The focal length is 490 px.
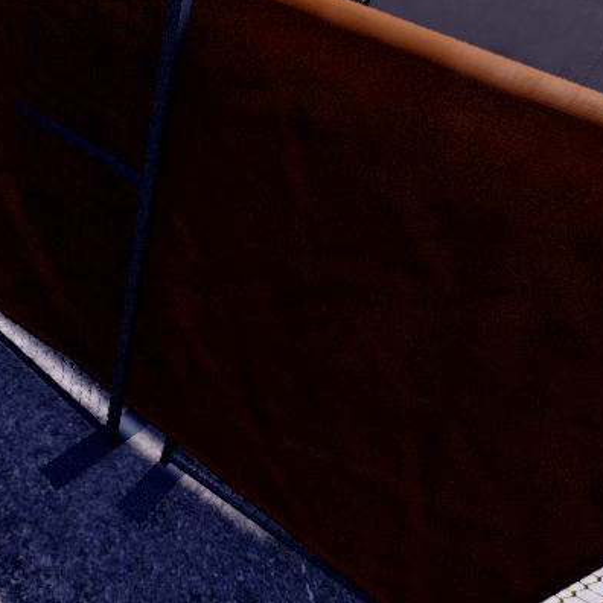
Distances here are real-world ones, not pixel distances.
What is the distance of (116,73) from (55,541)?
6.70ft

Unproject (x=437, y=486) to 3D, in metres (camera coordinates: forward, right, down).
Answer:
(1.77, 0.47, 0.66)

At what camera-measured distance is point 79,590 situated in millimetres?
1984

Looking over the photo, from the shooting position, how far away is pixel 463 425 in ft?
5.40

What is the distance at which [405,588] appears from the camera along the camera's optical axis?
2.02 m

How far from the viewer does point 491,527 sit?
174 cm

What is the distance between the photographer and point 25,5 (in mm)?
1733

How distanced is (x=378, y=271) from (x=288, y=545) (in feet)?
5.39

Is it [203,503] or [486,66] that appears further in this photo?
[203,503]

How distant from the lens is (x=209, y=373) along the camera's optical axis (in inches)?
81.7

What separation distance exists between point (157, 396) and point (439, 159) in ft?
5.40

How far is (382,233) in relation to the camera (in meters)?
1.52

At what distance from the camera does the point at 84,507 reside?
2.27 m

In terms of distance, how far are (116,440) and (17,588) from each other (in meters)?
0.86

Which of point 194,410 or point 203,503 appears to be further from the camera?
point 203,503

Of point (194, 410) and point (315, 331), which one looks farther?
point (194, 410)

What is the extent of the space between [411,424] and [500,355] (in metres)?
0.39

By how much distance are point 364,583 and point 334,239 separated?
1.54 meters

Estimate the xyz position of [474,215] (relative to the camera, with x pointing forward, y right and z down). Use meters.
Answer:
(1.40, 0.45, -0.22)

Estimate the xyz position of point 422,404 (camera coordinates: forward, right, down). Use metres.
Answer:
(1.68, 0.39, 0.35)

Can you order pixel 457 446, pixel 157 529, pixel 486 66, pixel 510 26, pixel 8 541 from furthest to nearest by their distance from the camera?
pixel 510 26 > pixel 157 529 > pixel 8 541 > pixel 457 446 > pixel 486 66

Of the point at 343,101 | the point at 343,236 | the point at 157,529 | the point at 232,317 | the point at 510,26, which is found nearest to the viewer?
the point at 343,101

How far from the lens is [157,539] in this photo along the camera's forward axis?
229cm
